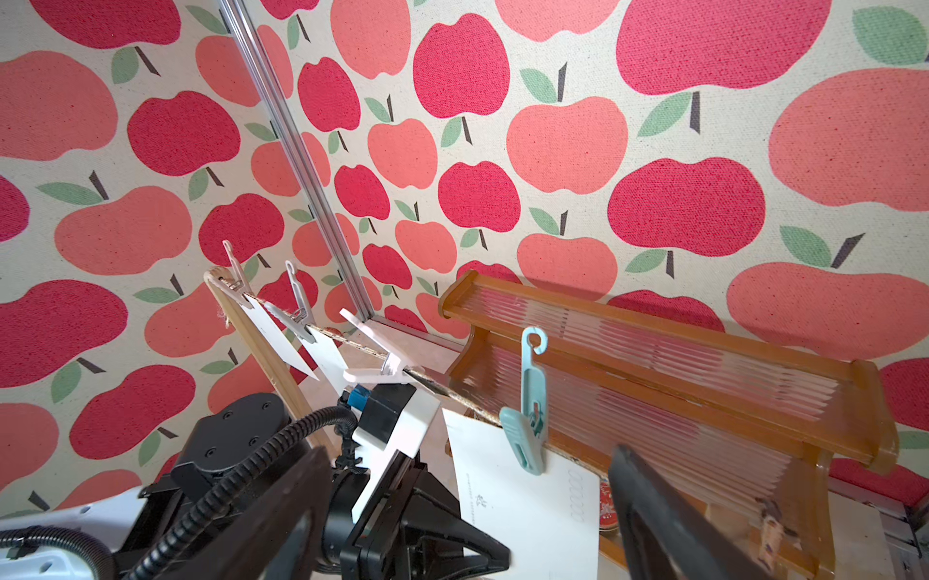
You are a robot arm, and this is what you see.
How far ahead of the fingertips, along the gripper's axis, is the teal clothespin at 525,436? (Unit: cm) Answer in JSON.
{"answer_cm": 5.9}
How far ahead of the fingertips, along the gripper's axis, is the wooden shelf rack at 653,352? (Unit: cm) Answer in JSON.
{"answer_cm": 26.2}
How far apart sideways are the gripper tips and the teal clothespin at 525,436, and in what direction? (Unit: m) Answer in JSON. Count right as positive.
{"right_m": 0.031}
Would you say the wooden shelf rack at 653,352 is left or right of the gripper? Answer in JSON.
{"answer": "right"}
